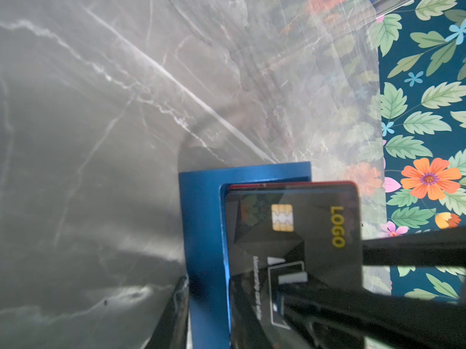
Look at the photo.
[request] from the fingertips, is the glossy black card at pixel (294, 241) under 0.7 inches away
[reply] No.
